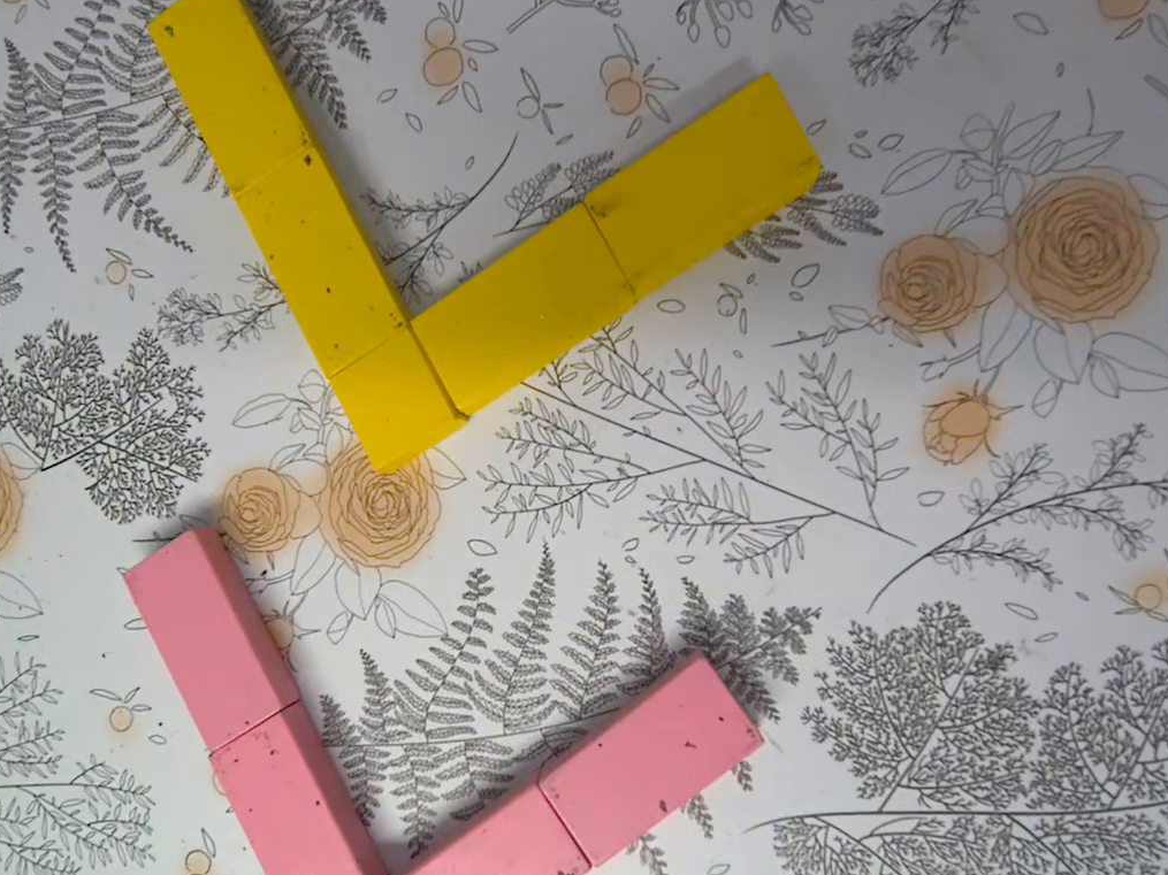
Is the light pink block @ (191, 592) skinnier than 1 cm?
No.
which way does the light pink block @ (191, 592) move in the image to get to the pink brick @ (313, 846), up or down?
Down.
